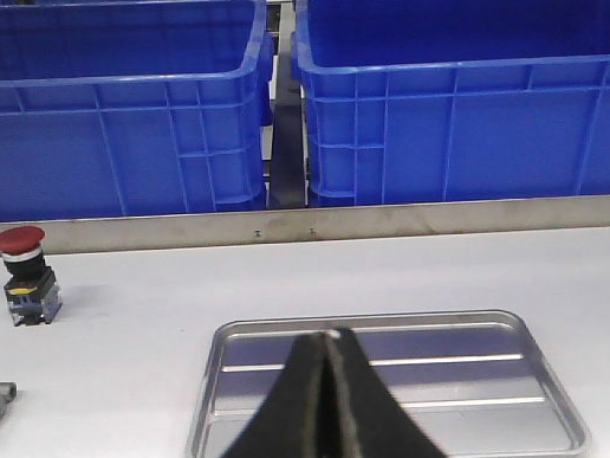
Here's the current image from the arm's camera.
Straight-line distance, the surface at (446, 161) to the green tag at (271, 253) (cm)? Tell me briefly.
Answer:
I can't find the green tag in this picture.
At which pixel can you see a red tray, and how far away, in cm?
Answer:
The camera can't see the red tray from here.
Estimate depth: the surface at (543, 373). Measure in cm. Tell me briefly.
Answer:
That's 39.4 cm.
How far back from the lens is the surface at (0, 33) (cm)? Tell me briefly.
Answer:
I'd estimate 79.8 cm.
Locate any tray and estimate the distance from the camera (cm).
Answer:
(460, 381), 39.7 cm
